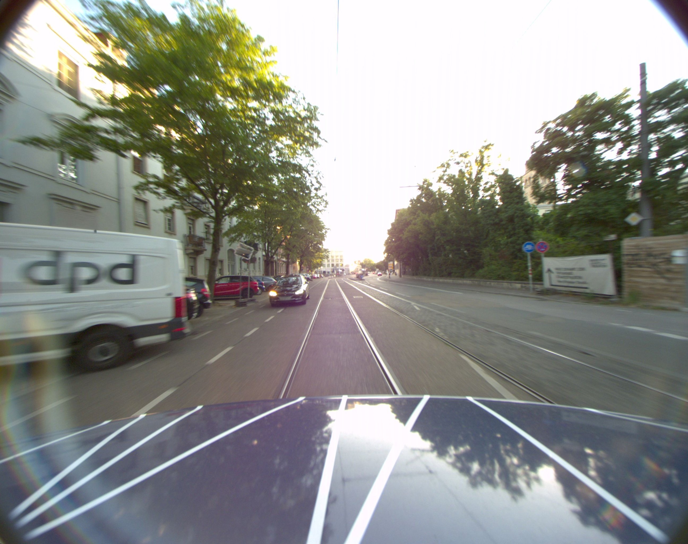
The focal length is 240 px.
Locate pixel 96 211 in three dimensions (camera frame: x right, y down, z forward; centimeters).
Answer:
(-1187, -299, 1153)

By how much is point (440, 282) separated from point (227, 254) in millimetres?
24868

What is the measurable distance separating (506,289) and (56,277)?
21.4 meters

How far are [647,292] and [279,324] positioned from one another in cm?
1349

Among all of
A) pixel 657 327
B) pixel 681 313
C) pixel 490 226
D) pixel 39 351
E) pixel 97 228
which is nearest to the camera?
pixel 39 351

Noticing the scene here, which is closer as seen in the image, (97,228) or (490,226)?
(97,228)

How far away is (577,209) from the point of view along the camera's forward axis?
11.4m

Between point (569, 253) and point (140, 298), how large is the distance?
20.3 meters

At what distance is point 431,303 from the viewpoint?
12005 mm

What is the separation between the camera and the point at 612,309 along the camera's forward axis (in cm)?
952

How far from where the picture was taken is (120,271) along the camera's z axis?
14.9ft

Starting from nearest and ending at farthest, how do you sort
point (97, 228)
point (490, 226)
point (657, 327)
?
point (657, 327), point (97, 228), point (490, 226)

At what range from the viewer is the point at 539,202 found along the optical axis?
43.4 ft

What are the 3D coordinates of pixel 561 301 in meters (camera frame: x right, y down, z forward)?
(10.36, 1.26, 11.58)

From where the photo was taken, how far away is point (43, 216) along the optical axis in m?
9.51

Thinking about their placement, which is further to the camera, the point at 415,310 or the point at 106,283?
the point at 415,310

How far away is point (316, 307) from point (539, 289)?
44.4ft

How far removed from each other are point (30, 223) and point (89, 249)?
8884 millimetres

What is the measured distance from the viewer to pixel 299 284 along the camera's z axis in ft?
46.1

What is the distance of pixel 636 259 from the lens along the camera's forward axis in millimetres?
9205

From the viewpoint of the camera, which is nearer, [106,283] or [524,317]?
[106,283]

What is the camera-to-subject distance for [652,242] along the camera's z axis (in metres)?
8.64

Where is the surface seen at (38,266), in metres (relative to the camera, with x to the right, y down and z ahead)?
(-5.01, -0.14, 3.94)
